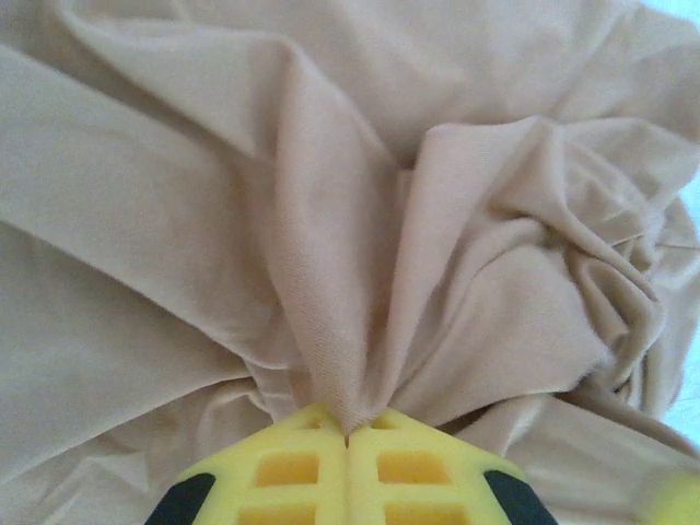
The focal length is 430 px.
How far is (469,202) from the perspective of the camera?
5.97 inches

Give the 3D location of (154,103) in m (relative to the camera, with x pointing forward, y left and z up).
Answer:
(0.116, 0.051, 0.044)

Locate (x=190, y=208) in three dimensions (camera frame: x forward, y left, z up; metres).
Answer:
(0.121, 0.043, 0.016)

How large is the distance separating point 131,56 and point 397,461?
4.43 inches

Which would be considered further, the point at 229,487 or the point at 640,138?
the point at 640,138

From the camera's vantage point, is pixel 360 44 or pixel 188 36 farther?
pixel 360 44

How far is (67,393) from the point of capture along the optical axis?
0.115 metres

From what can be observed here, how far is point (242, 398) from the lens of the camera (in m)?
0.138

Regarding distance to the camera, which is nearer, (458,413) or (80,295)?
(80,295)

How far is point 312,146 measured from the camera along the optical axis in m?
0.123

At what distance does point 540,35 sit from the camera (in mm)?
175

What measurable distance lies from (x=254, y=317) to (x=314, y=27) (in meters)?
0.091

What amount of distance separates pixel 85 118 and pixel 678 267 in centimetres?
26.8

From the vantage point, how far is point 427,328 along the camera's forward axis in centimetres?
13.4

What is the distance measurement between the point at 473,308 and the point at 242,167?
8.6cm

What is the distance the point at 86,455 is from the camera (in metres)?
0.123

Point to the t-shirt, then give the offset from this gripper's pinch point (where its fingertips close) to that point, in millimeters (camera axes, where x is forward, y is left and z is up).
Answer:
(328, 283), offset (15, 5, 30)

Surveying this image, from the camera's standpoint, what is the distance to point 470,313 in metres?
0.142
